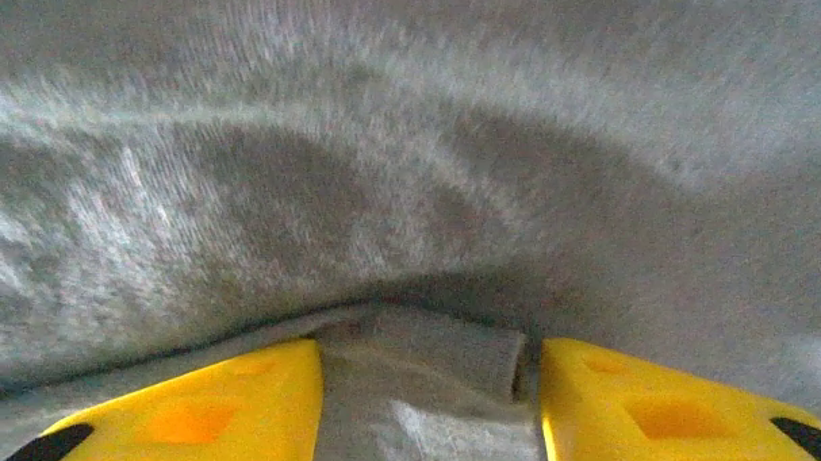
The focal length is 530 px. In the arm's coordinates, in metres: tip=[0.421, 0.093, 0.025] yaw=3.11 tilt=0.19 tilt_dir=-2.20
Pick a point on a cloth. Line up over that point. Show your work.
Cloth: pixel (536, 93)
Where the gripper would land: (429, 367)
Offset right in the image: about 0.018 m
Offset up in the image: about 0.047 m
Image right, in the arm's axes = (cos(yaw), sin(yaw)) = (cos(3.11), sin(3.11)) = (-1.000, 0.032)
Image up, in the arm's axes = (-sin(yaw), cos(yaw)) = (-0.032, -1.000)
Move = offset right * image right + offset up * image up = 0.018 * (-1.000, 0.032) + 0.047 * (-0.032, -1.000) = (-0.020, -0.046) m
Goal = tip + move = (0.421, 0.093) + (-0.020, -0.046) = (0.401, 0.047) m
Length of the move = sqrt((-0.020)^2 + (-0.046)^2) = 0.050 m
Lined up before the move (within 0.02 m)? 0.050 >= 0.02, so no
